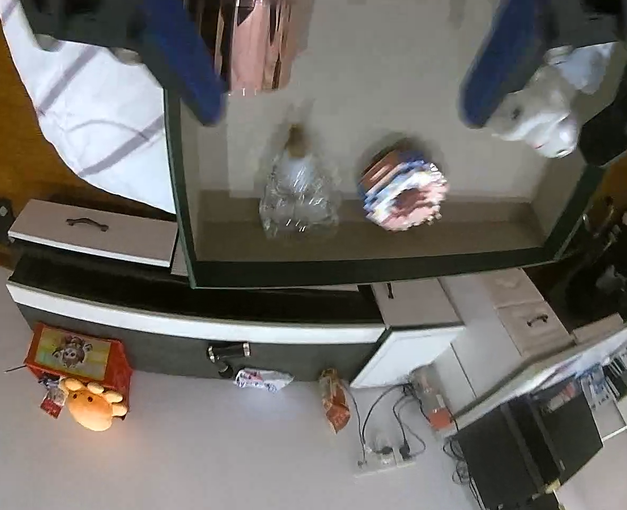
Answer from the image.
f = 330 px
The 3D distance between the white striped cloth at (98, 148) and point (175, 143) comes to 3 inches.
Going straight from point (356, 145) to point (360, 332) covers 33 inches.
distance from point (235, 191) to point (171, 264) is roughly 30 inches
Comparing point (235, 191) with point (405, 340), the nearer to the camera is point (235, 191).
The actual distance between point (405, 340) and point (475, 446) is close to 21 inches.
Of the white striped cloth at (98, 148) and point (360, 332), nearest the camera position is the white striped cloth at (98, 148).
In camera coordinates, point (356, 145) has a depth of 7 inches.
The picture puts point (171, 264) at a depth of 34 inches.
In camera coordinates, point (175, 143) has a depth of 5 inches.
